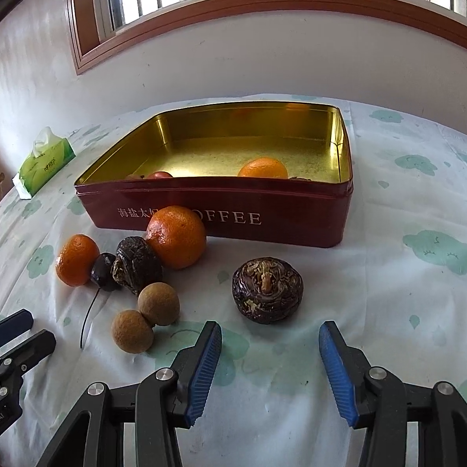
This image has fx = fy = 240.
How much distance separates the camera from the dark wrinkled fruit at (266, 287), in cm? 12.0cm.
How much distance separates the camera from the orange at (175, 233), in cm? 13.5cm.
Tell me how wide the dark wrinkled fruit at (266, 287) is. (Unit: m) 0.037m.
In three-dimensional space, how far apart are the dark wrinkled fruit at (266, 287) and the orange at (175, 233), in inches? 2.5in.
